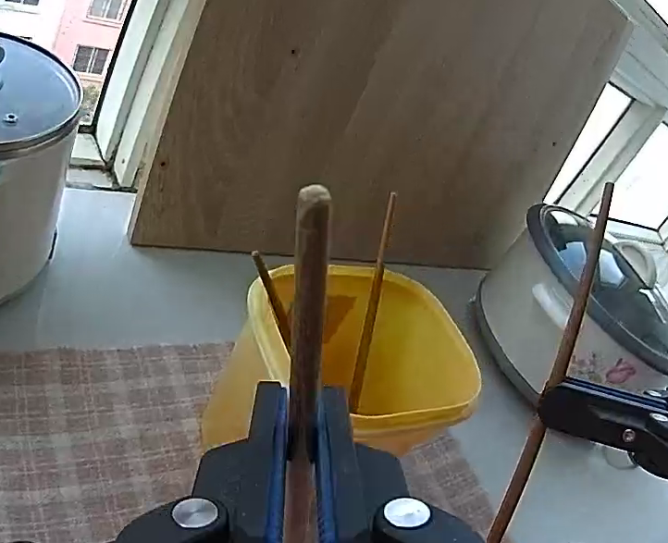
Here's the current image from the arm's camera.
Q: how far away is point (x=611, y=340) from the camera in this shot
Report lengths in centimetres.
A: It's 51.8 centimetres away.
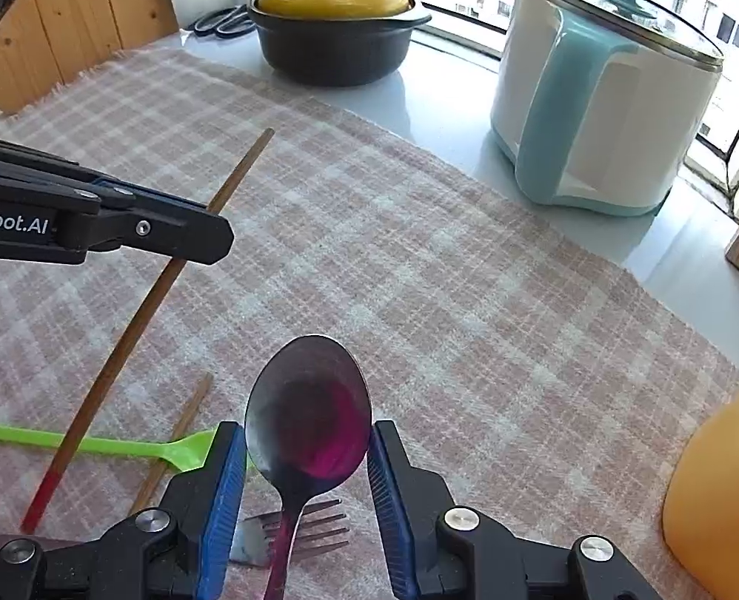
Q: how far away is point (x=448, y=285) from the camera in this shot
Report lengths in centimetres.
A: It's 26.4 centimetres away.
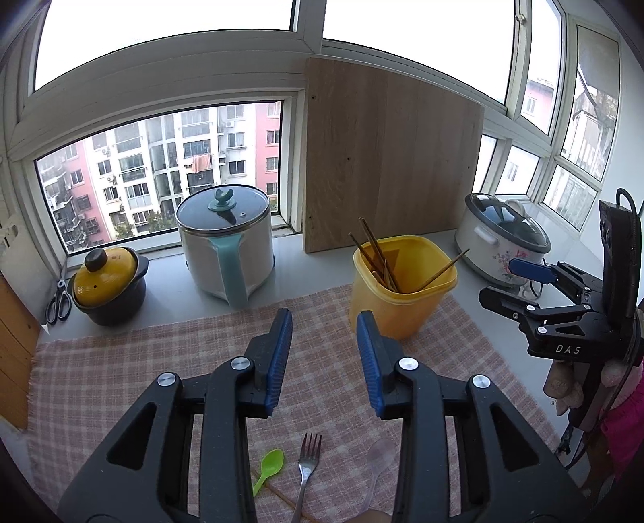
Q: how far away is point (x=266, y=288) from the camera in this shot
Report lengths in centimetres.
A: It's 45.7 centimetres away.
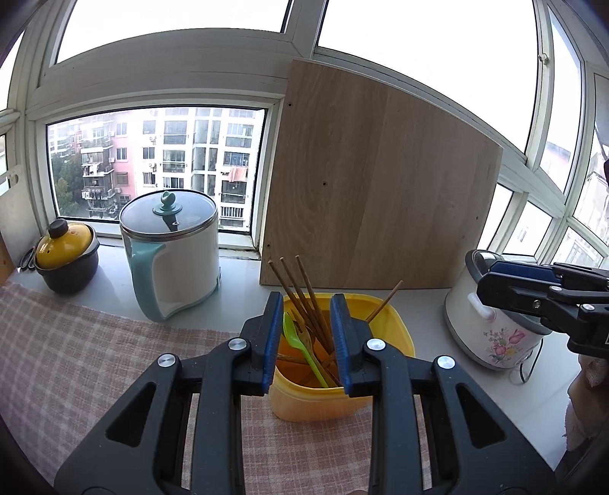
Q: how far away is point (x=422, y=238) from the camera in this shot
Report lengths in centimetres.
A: It's 46.6 centimetres away.
